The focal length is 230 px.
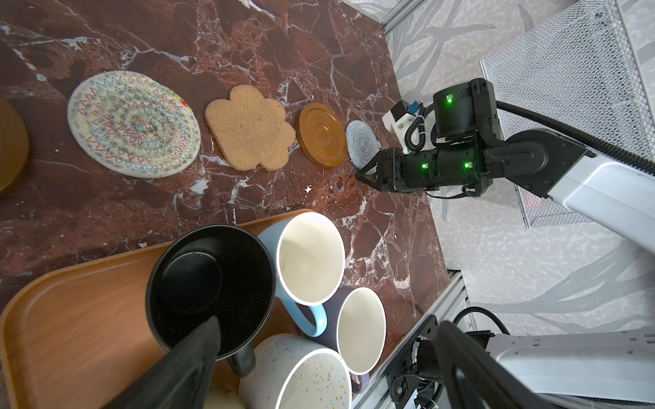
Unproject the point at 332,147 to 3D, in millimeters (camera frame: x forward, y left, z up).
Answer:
(413, -10, 95)

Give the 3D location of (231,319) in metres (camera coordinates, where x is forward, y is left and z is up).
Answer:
(0.210, 0.086, -0.099)

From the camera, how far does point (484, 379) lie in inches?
2.59

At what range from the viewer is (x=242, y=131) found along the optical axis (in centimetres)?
30.8

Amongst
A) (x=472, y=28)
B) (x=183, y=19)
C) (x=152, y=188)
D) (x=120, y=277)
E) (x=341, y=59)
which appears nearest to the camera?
(x=120, y=277)

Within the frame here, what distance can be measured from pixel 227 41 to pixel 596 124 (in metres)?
0.67

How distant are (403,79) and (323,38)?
1.132ft

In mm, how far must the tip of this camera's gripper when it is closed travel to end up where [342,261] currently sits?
152

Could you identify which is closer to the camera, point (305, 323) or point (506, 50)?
point (305, 323)

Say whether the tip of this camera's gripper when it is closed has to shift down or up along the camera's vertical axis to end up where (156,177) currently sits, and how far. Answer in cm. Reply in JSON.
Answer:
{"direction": "up", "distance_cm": 7.6}

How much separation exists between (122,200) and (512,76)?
74.1 cm

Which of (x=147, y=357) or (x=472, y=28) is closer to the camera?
(x=147, y=357)

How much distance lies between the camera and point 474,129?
299 millimetres

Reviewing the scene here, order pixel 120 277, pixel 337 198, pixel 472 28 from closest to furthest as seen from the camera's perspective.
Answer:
1. pixel 120 277
2. pixel 337 198
3. pixel 472 28

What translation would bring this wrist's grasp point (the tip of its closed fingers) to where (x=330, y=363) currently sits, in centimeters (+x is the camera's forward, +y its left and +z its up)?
(14.8, -0.5, -10.6)

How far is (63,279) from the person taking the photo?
0.611 feet

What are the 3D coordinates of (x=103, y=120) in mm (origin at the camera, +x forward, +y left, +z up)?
(218, 212, 74)

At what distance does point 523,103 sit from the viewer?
52.2 cm

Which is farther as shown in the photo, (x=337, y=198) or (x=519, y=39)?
(x=519, y=39)

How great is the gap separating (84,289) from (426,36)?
83.2 centimetres

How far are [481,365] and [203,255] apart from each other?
0.25 m

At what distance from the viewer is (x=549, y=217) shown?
0.47m

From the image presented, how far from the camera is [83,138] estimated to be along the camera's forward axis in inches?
8.11

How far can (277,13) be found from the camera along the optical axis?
0.40 metres

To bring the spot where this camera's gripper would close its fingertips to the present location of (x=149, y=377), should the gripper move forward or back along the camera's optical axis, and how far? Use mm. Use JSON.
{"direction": "back", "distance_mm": 29}

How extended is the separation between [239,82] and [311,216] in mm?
223

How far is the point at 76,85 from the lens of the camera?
0.705 ft
